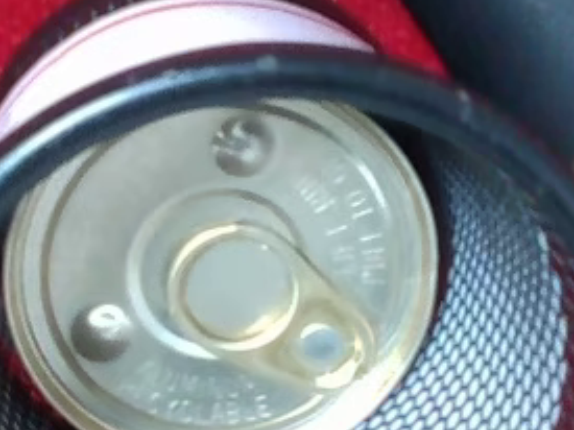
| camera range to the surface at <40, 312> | 0.195 meters |
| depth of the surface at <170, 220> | 0.192 meters |
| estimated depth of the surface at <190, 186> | 0.191 meters |
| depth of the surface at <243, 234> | 0.194 meters |
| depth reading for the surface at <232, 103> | 0.135 meters |
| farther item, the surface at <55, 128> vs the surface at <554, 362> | the surface at <554, 362> |
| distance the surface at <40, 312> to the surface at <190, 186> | 0.031 meters |
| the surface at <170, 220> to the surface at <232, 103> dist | 0.060 meters |
